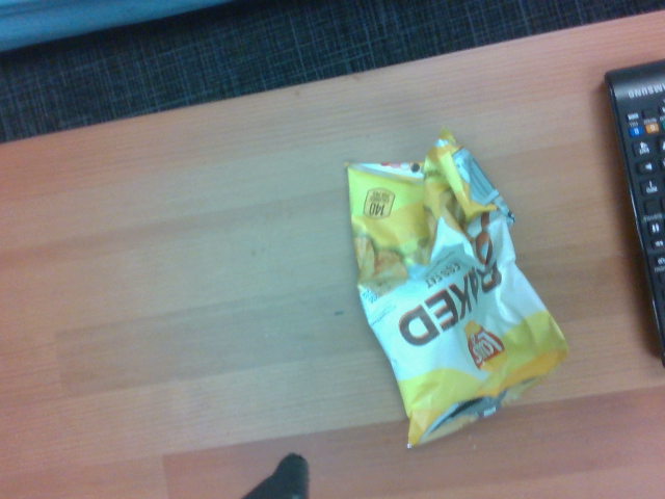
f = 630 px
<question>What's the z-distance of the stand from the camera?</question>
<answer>I can't see the stand here.</answer>
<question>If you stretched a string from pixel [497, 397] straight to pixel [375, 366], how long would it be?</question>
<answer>about 8.5 centimetres</answer>
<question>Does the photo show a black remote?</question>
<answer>yes</answer>
